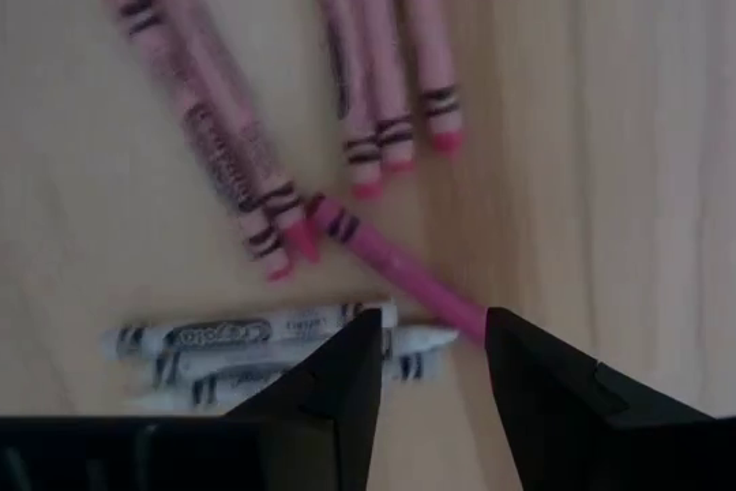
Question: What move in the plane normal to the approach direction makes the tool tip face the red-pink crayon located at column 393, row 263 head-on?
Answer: Left 1.1 centimeters, then up 0.7 centimeters

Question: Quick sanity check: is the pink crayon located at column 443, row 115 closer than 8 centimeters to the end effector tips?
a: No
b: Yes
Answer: b

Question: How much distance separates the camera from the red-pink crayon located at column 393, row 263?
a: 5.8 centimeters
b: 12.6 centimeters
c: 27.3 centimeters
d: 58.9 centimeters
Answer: b

